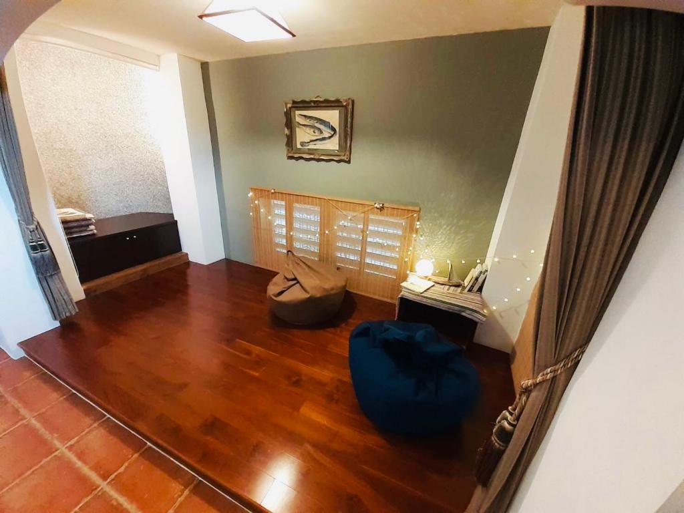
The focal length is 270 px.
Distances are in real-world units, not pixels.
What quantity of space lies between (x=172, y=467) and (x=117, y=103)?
12.2 ft

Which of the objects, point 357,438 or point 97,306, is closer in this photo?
point 357,438

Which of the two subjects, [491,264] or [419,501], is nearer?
[419,501]

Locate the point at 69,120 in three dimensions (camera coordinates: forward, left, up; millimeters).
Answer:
(2824, 2805, 1397)

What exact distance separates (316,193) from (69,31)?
6.85ft

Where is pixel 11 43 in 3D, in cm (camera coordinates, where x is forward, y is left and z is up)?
(127, 153, 99)

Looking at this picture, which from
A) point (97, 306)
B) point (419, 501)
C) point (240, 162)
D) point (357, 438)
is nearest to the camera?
point (419, 501)

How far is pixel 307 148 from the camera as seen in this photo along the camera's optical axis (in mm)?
2557

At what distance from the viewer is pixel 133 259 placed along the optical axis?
9.50 feet

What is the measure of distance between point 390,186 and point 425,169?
12.4 inches

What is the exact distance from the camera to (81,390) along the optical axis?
1.66 metres

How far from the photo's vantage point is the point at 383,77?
2109 millimetres

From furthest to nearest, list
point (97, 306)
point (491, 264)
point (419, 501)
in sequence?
1. point (97, 306)
2. point (491, 264)
3. point (419, 501)

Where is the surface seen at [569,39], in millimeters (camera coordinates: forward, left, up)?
(1364, -1129, 1076)

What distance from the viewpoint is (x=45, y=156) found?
2.73m

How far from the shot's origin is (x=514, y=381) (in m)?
1.79

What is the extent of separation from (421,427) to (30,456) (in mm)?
1956

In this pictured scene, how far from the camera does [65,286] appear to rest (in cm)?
209

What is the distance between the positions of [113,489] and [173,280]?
2.03 metres

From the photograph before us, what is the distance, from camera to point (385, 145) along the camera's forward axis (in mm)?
2281

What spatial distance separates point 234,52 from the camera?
7.88 feet

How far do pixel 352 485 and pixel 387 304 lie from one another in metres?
1.57

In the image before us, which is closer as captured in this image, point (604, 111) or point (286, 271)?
point (604, 111)
